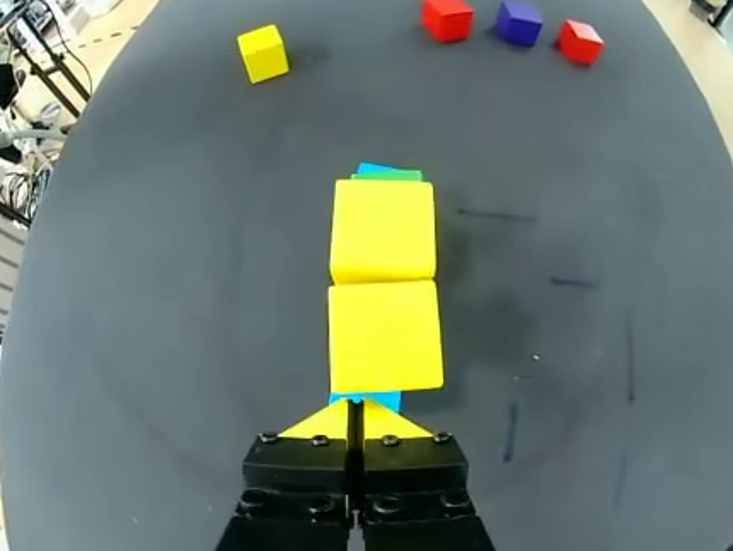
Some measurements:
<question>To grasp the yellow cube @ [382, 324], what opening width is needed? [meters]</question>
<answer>Around 0.030 m</answer>
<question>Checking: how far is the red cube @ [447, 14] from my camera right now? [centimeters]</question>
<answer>Around 22.4 cm</answer>
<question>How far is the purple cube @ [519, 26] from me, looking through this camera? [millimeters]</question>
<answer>Around 234 mm</answer>
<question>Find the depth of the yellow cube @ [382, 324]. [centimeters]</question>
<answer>Around 9.6 cm</answer>
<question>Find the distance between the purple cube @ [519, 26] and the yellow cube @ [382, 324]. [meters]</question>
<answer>Around 0.289 m</answer>
